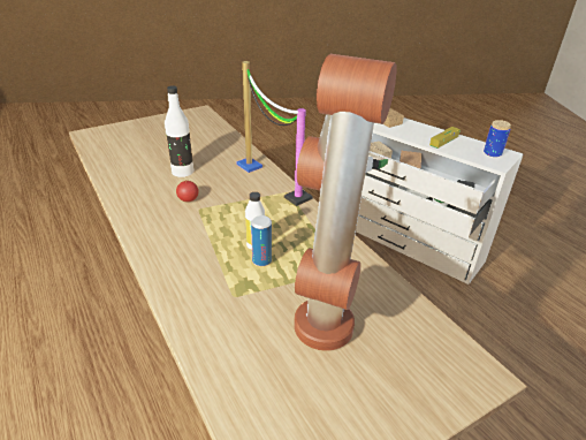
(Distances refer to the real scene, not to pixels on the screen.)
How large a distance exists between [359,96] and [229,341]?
59.8 cm

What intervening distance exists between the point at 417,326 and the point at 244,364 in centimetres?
40.7

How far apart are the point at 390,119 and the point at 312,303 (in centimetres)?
151.9

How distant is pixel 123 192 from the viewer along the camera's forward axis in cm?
151.9

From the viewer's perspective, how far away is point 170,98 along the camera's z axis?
1.47 metres

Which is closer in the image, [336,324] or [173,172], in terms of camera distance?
[336,324]

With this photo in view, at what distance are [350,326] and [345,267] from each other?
17.2cm

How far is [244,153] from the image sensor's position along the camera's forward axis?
175.8 centimetres

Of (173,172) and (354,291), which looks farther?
(173,172)

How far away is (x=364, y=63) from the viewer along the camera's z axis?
777 millimetres

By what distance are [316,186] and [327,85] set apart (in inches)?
8.27

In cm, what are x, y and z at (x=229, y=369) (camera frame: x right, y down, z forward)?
(-13.3, 31.3, 97.8)

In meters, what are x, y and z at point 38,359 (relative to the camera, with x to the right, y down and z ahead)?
(-1.048, 0.576, 1.910)

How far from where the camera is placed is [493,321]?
2.15 meters

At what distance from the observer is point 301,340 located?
1037 millimetres

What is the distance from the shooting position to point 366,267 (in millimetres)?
1250

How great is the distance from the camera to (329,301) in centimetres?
95.1

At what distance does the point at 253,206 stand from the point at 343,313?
0.37m

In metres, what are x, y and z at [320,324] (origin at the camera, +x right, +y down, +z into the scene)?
(0.060, 0.226, 1.014)

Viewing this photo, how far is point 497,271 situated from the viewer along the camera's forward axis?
243.2cm
